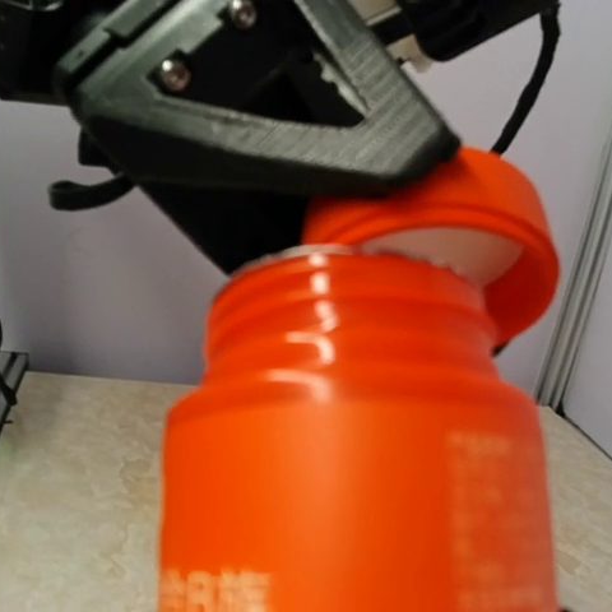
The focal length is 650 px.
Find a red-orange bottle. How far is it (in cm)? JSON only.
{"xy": [353, 462], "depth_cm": 6.1}
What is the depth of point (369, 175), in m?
0.105
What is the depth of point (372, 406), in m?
0.063
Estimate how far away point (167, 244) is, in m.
0.749
